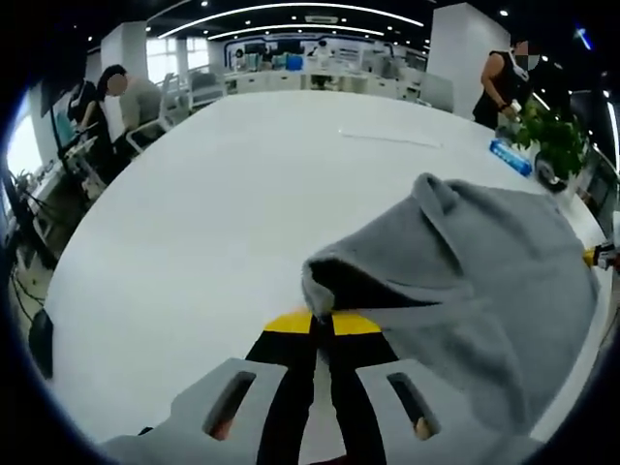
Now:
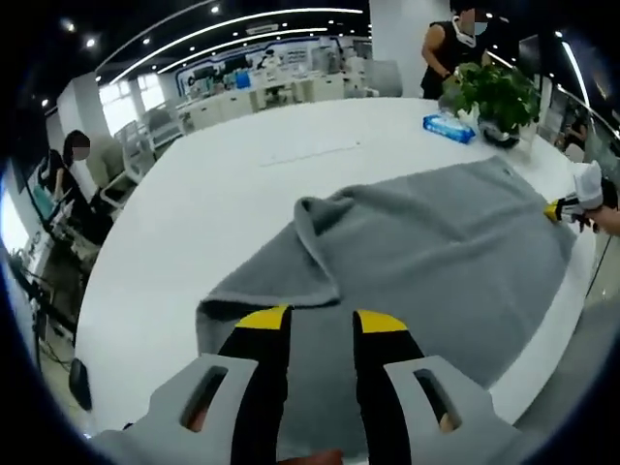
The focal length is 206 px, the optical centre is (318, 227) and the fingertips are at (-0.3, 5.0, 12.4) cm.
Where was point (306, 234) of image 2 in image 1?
[434, 213]
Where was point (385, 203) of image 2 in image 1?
[489, 208]
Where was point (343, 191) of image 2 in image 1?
[451, 183]
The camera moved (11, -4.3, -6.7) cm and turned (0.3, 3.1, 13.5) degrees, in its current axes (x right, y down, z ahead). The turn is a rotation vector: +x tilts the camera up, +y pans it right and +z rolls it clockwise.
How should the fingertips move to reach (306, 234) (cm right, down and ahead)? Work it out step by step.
In image 1: (434, 213)
Lens distortion: too large to triangulate
Depth by eye: about 23.5 cm
Right of the camera = (x - centre x) * depth / focal length = (306 - 318) * 23.5 / 206 = -1.4 cm
Down from the camera = (y - centre y) * depth / focal length = (234 - 227) * 23.5 / 206 = 0.8 cm
Offset = (right, down, depth) - fingertips = (-1.4, 0.8, 23.5) - (-0.3, 5.0, 12.4) = (-1.1, -4.2, 11.1) cm
Between the fingers? no
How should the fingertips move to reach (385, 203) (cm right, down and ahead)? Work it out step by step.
In image 1: (489, 208)
Lens distortion: too large to triangulate
Depth by eye: about 28.9 cm
Right of the camera: about 9.8 cm
Down from the camera: about -3.5 cm
Offset = (right, down, depth) - fingertips = (9.8, -3.5, 28.9) - (-0.3, 5.0, 12.4) = (10.1, -8.5, 16.5) cm
Between the fingers? no
